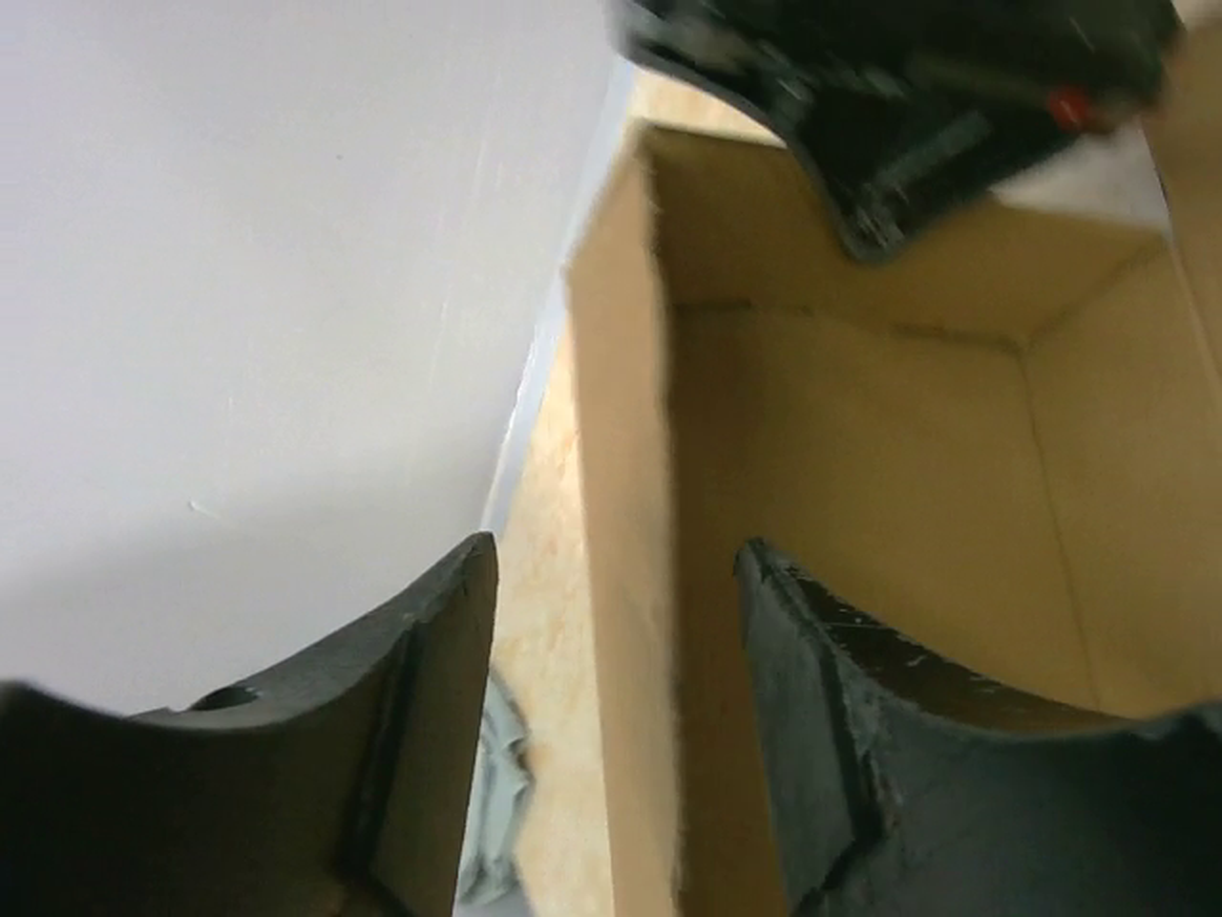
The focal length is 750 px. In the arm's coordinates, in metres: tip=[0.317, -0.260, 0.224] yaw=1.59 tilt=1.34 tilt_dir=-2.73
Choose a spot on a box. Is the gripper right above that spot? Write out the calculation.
Box: pixel (974, 425)
Spot straight below the gripper: (1133, 590)
Offset right in the picture ≈ -0.023 m
Offset up in the picture ≈ 0.057 m
Picture right, in the arm's axes = (cos(yaw), sin(yaw)) = (cos(1.59), sin(1.59)) = (-0.019, 1.000)
Picture up, in the arm's axes = (-sin(yaw), cos(yaw)) = (-1.000, -0.019)
Move = offset right · picture right + offset up · picture up = -0.023 · (-0.019, 1.000) + 0.057 · (-1.000, -0.019) = (-0.057, -0.024) m
Goal = tip + move = (0.317, -0.260) + (-0.057, -0.024) = (0.260, -0.284) m
Distance to move = √((-0.057)² + (-0.024)²) = 0.062 m
Lined up (within 0.02 m)? 0.062 ≥ 0.02, so no
